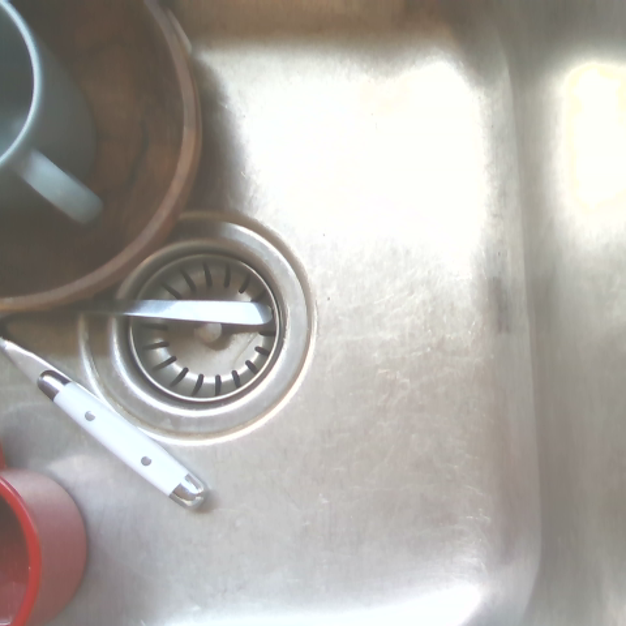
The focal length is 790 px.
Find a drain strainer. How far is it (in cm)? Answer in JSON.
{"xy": [192, 361], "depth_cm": 41.9}
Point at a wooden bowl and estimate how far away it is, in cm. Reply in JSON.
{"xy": [119, 48], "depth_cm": 40.3}
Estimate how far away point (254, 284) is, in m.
0.423
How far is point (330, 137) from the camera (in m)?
0.422
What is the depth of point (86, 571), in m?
0.404
